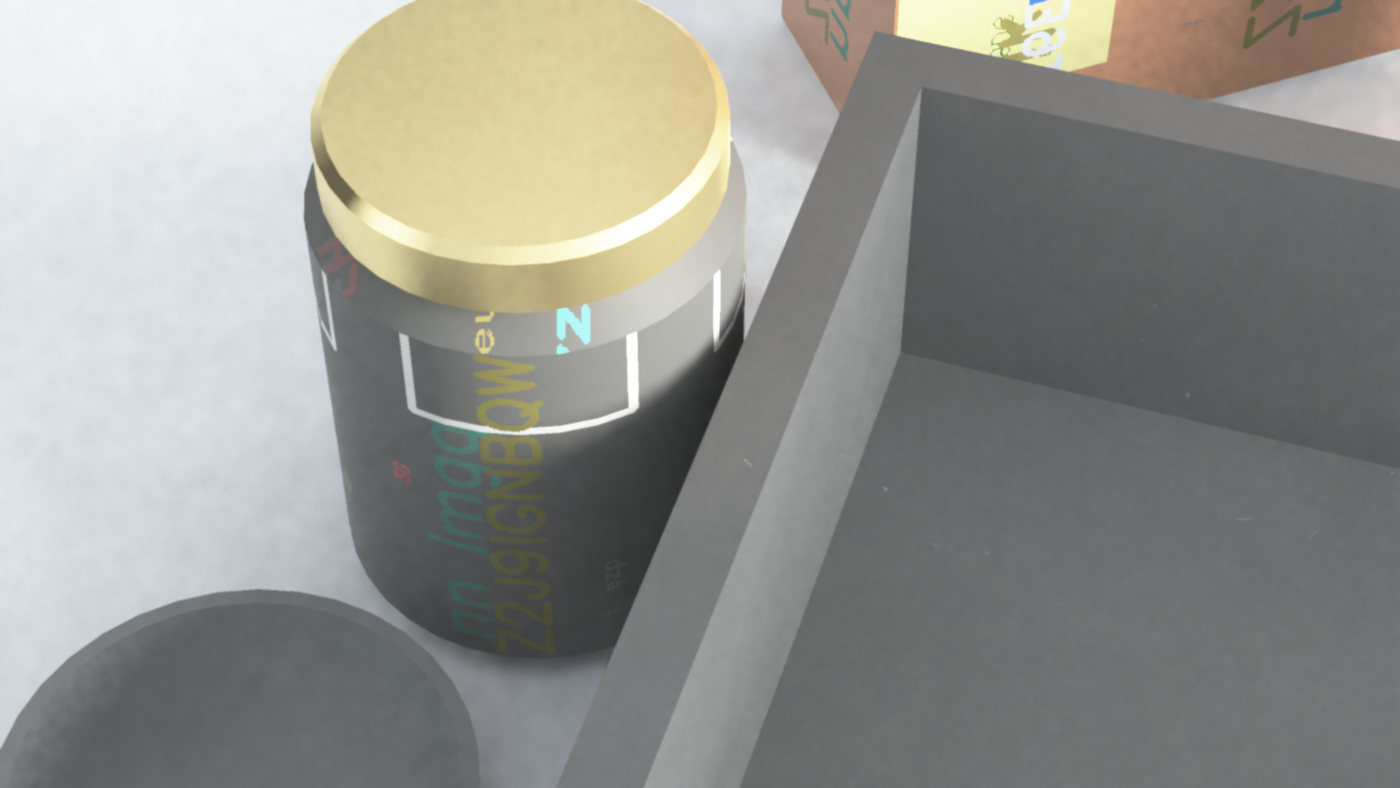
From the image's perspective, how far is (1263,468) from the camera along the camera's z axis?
0.541 meters

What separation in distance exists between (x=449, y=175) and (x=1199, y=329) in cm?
16.2

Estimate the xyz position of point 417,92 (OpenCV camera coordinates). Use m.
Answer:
(-0.047, -0.050, 0.458)

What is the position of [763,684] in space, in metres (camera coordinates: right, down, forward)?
(0.011, 0.051, 0.491)

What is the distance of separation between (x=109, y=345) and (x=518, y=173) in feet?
0.505

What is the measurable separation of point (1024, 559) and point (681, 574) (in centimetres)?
11.3

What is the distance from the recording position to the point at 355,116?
45.4 centimetres

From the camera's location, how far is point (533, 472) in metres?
0.468

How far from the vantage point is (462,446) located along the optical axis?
0.465 metres

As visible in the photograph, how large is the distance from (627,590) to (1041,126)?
0.370ft

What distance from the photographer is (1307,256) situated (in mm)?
508

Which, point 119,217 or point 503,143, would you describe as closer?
point 503,143

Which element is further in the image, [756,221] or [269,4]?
[269,4]

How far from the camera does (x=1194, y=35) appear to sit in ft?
1.960

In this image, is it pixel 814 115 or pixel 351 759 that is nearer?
pixel 351 759

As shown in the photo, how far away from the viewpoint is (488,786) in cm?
49.6

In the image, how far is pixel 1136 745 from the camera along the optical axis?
49.8cm
